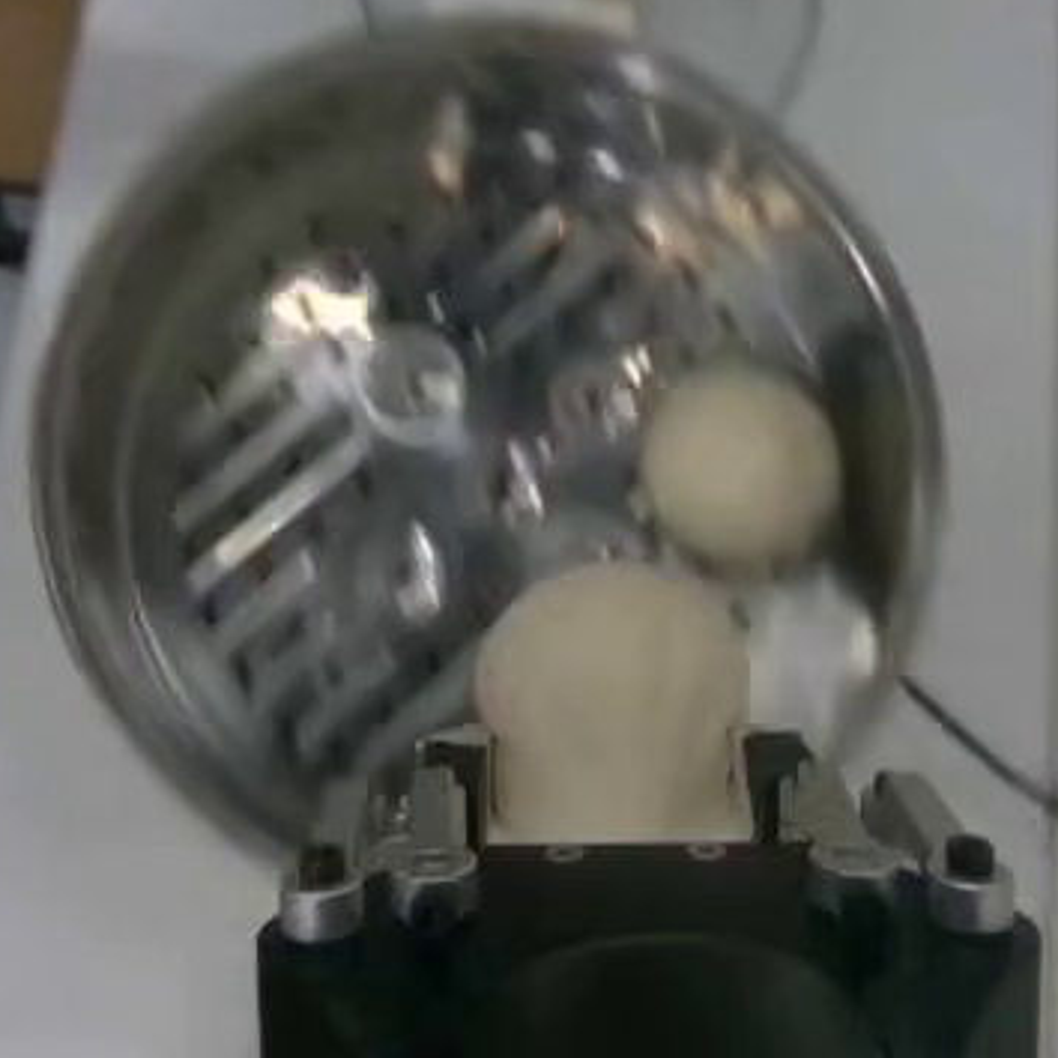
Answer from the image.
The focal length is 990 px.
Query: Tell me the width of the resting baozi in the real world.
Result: The resting baozi has a width of 3.0 inches.
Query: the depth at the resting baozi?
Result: The resting baozi sits 13.8 inches from the camera.
